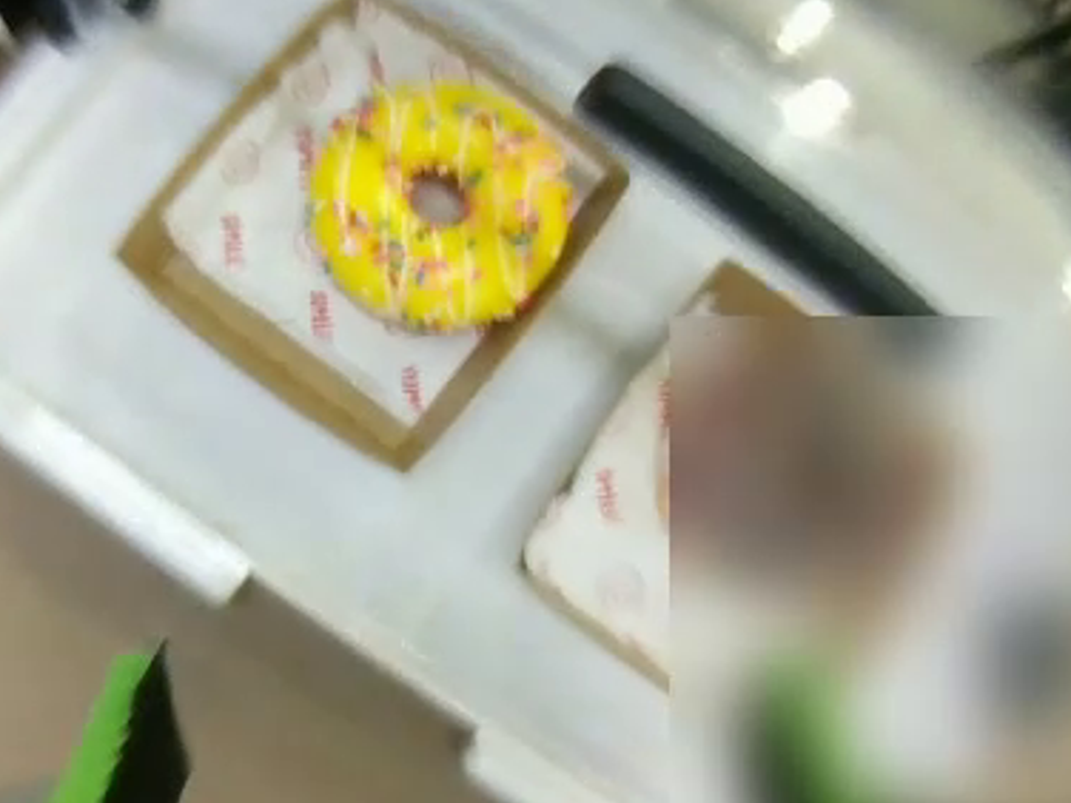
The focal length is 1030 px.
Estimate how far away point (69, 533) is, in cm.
36.5
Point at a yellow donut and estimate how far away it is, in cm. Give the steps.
Pixel: (422, 274)
Edges: (311, 207), (568, 207)
Size in the image = 568 − 311 = 257 px
True size ≈ 9.2 cm
Distance = focal length × true size / size in the image = 1030 × 9.2 / 257 = 36.9 cm
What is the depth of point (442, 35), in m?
0.377
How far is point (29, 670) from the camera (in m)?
0.357
